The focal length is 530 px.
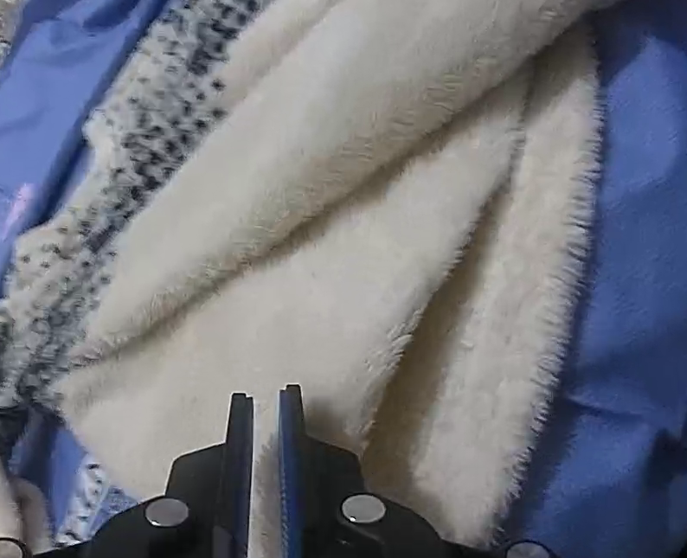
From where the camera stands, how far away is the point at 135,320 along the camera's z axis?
0.811 ft

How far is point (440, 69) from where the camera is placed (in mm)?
157

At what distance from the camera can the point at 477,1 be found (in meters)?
0.145

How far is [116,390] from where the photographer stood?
10.16 inches

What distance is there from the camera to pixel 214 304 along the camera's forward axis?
0.223m

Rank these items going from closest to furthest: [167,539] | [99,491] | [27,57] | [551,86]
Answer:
[167,539], [551,86], [99,491], [27,57]

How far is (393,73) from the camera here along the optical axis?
163mm

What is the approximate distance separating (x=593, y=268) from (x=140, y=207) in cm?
26.5

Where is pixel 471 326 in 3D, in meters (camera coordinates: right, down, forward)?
(0.036, 0.013, 0.146)

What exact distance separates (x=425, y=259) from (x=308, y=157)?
60mm

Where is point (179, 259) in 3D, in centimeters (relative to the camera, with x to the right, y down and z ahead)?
(-7.2, -0.8, 22.7)

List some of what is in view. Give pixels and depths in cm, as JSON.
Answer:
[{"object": "sweater", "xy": [349, 118], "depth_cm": 17.4}]

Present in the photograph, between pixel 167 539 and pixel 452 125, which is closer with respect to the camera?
pixel 167 539

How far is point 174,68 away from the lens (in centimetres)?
35.7

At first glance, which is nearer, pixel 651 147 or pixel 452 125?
pixel 651 147

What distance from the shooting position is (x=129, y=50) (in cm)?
60.7

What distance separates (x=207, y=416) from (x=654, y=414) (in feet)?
0.521

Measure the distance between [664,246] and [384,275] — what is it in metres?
0.087
